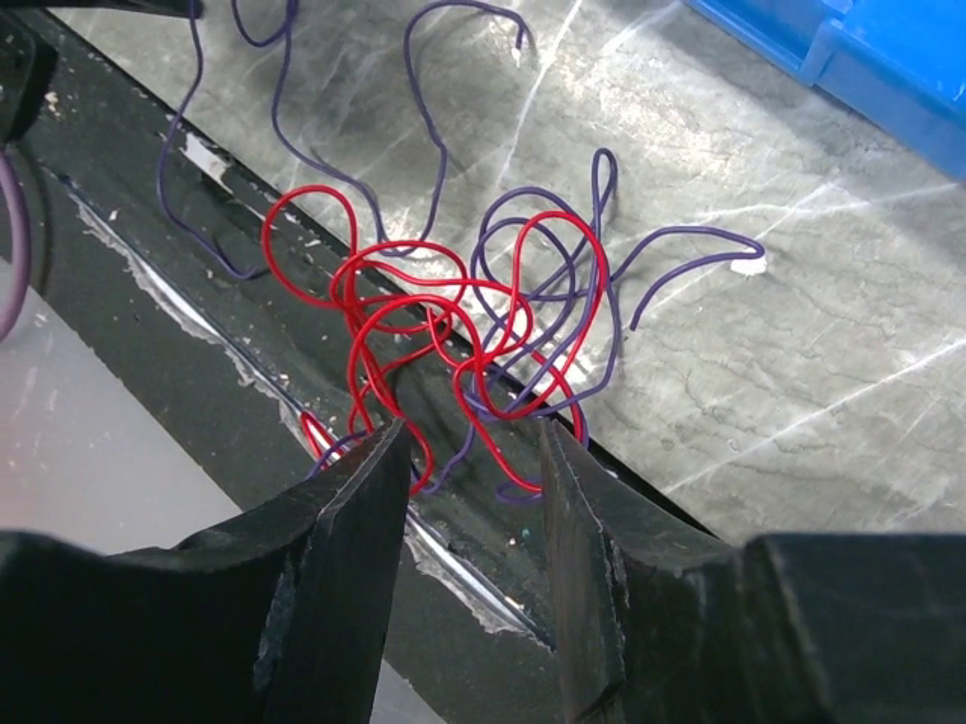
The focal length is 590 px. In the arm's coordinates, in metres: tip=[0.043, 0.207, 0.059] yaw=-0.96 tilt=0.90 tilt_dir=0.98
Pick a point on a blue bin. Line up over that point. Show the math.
Blue bin: pixel (891, 56)
Going straight down, the gripper lands at: (548, 406)
Offset right in the picture: about 0.087 m
Offset up in the picture: about 0.078 m
Picture right, in the arm's axes = (cos(yaw), sin(yaw)) = (cos(-0.96), sin(-0.96)) = (0.574, -0.819)
Picture up, in the arm's axes = (-sin(yaw), cos(yaw)) = (0.819, 0.574)
Move = offset right * picture right + offset up * picture up = 0.087 * (0.574, -0.819) + 0.078 * (0.819, 0.574) = (0.114, -0.026) m
New position = tip + move = (0.043, 0.207) + (0.114, -0.026) = (0.157, 0.181) m
Distance to move = sqrt(0.114^2 + (-0.026)^2) = 0.117 m
Already lined up (within 0.02 m)? 0.117 >= 0.02, so no
